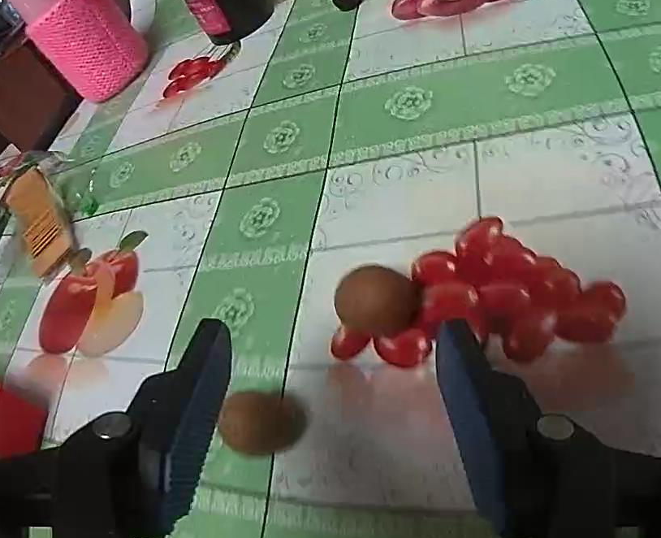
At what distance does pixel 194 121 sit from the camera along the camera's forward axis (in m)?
0.299

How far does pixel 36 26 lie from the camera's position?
32.4cm

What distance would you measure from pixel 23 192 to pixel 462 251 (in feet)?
0.979

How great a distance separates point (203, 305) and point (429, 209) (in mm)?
101

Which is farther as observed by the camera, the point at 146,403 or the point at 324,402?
the point at 324,402

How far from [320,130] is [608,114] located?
0.444 ft

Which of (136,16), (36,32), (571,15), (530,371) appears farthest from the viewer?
(136,16)

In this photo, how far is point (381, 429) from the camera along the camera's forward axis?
14.9cm

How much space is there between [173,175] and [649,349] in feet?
0.816

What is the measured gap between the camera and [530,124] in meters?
0.185

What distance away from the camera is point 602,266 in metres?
0.143

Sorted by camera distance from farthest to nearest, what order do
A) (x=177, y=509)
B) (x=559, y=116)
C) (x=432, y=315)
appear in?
(x=559, y=116)
(x=432, y=315)
(x=177, y=509)

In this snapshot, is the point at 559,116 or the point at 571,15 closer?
the point at 559,116

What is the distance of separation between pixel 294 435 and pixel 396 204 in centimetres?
9.5

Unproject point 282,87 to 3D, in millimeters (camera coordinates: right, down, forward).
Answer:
(-28, -105, 276)

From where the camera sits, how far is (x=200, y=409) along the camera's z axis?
0.304 ft

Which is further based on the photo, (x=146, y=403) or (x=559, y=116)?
(x=559, y=116)

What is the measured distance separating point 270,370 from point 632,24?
22.7 cm

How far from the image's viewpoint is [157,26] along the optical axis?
455 millimetres

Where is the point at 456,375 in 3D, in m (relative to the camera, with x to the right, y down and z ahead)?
(0.027, 0.024, 0.105)

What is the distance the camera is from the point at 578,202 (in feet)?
0.519

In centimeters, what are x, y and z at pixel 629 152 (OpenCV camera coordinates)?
(11.1, -4.0, 15.8)

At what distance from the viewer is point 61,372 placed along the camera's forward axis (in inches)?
8.91
